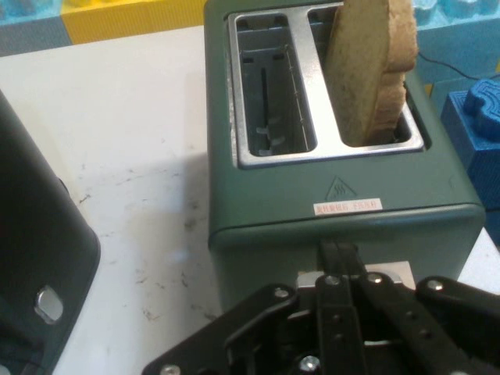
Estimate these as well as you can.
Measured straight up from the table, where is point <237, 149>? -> 157 millimeters
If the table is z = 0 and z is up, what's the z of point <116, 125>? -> 0 millimeters
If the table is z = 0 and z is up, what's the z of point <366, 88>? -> 156 millimeters
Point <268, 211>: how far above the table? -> 156 millimeters
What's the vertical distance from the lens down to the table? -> 329 millimeters
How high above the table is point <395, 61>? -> 182 millimeters
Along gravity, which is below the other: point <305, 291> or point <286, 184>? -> Point <286, 184>
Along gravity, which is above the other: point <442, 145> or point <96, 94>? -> Point <442, 145>
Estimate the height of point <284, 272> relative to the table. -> 126 millimeters
